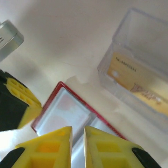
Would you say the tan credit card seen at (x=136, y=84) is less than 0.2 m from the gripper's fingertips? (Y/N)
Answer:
Y
